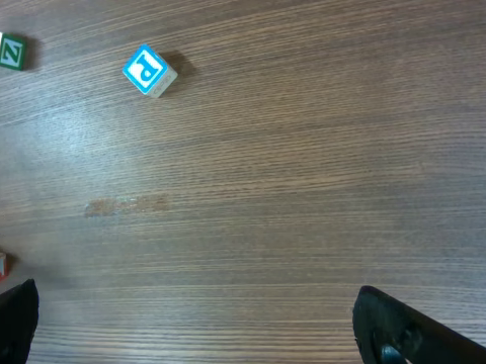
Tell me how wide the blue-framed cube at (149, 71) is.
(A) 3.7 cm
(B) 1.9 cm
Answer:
(A)
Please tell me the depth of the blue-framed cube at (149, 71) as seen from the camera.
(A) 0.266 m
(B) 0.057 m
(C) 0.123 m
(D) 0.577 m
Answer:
(A)
